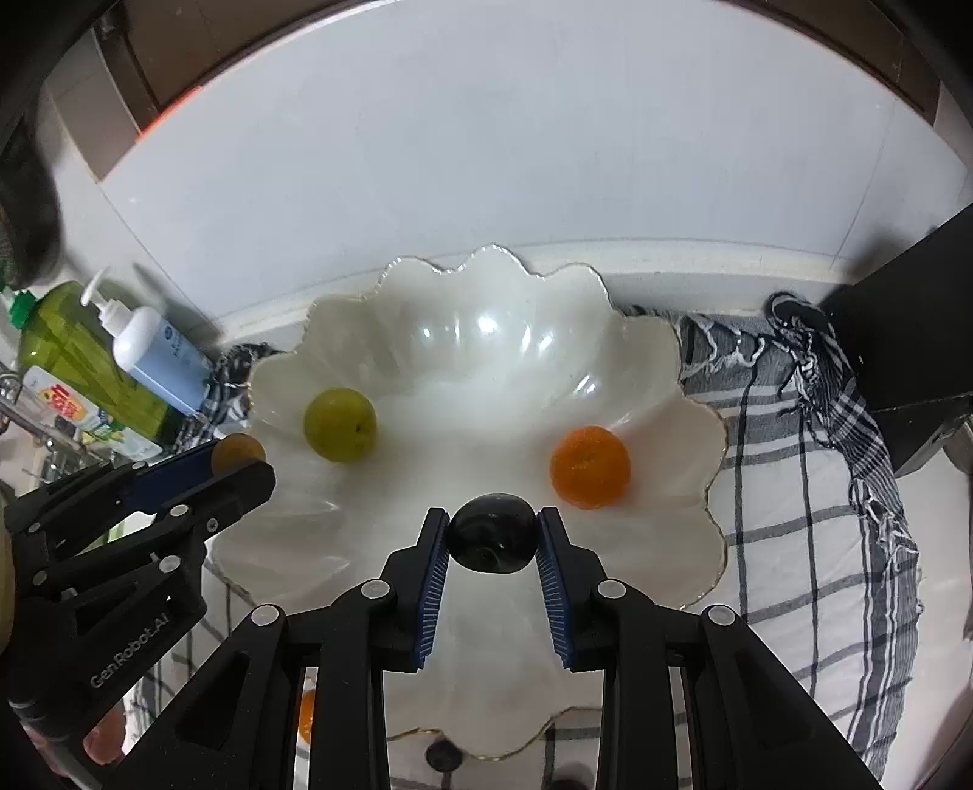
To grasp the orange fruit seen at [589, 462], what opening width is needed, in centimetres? 4.4 cm
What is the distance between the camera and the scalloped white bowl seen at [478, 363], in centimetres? 25.7 cm
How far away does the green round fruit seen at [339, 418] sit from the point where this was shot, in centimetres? 21.7 cm
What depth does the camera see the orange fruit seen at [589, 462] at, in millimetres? 190 mm
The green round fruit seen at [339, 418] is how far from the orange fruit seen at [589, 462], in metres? 0.148 m
